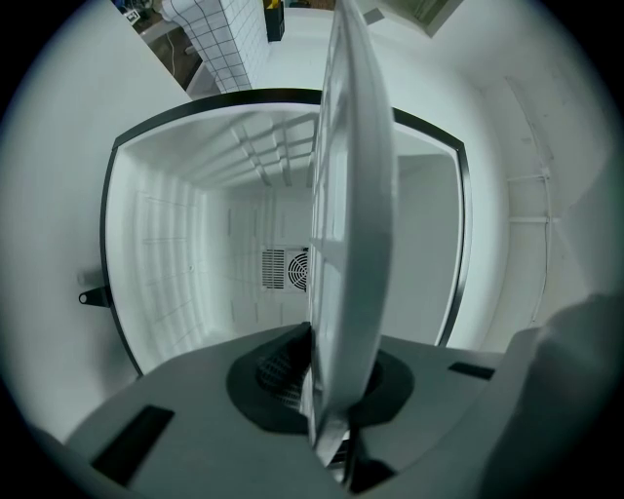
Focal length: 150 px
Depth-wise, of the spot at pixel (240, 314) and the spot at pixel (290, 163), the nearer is the spot at pixel (290, 163).
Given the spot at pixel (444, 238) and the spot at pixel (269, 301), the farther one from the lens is the spot at pixel (269, 301).
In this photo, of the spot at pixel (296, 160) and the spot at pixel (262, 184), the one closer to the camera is the spot at pixel (296, 160).
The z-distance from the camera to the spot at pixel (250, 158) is 6.6 inches.
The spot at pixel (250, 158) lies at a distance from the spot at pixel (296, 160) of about 2.5 inches.
